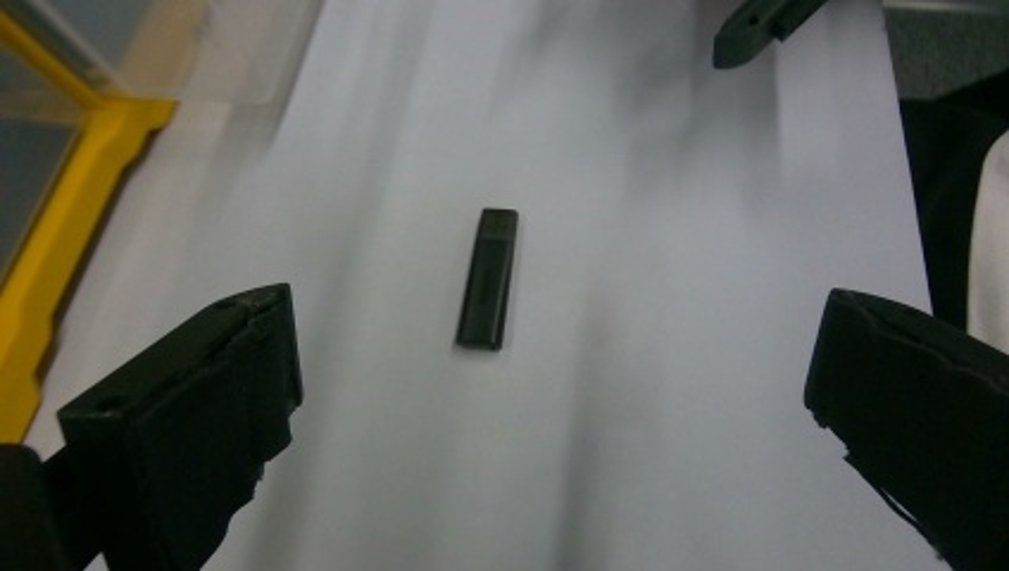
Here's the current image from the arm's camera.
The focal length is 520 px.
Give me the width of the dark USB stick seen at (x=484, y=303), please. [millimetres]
Looks like 15 mm.
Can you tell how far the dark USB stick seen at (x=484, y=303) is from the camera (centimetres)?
Its depth is about 20.6 cm.
